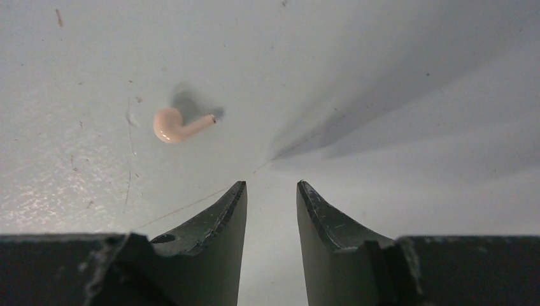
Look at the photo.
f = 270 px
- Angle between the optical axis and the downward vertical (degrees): 26
